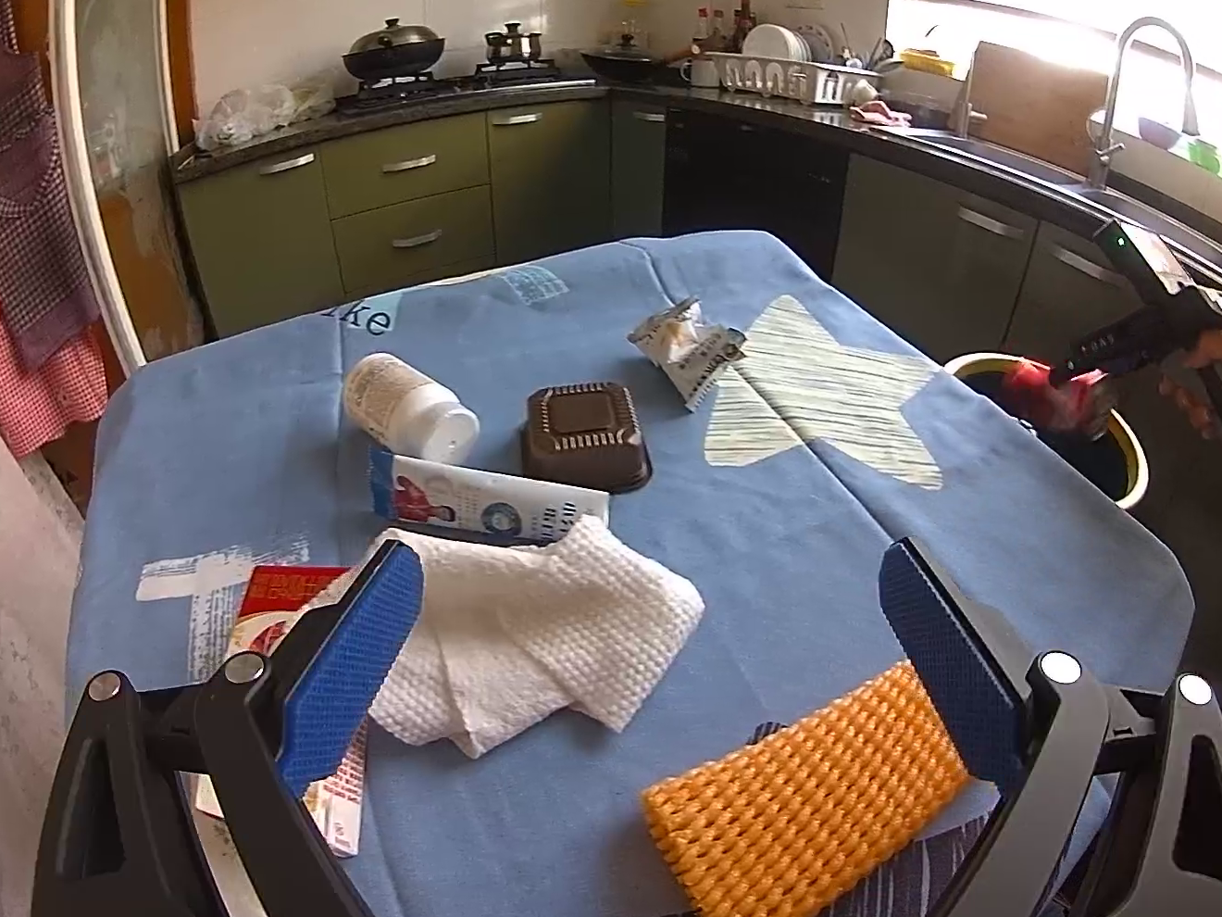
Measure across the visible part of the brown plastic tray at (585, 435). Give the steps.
Physical size ≈ 6.2 cm
Edges: (520, 438), (642, 438)
Size in pixels = 642 - 520 = 122 px
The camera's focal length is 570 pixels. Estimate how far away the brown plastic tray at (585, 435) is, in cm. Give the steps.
Distance = focal length · physical size / size in pixels = 570 · 6.2 / 122 = 29.0 cm
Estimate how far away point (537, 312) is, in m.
0.433
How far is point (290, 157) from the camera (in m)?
1.136
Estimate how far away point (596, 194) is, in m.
1.691
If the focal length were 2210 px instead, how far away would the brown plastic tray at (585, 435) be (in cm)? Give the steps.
Distance = focal length · physical size / size in pixels = 2210 · 6.2 / 122 = 112.3 cm
